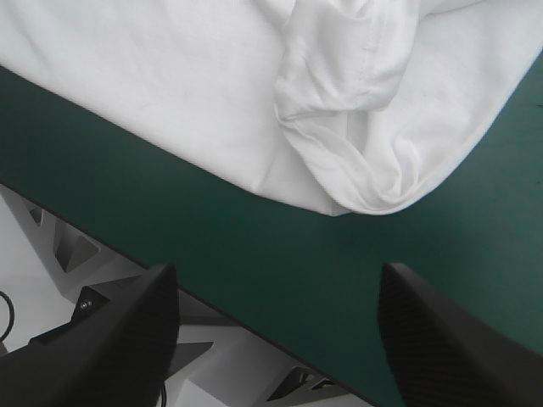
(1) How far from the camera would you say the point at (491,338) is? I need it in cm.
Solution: approximately 8.0 centimetres
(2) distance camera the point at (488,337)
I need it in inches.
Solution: approximately 3.2 inches
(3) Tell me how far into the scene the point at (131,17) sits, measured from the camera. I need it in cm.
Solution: approximately 27.4 centimetres
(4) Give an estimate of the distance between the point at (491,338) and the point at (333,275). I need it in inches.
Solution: approximately 6.6 inches
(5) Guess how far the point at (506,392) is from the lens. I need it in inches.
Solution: approximately 2.4 inches
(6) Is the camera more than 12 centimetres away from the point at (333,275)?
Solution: yes
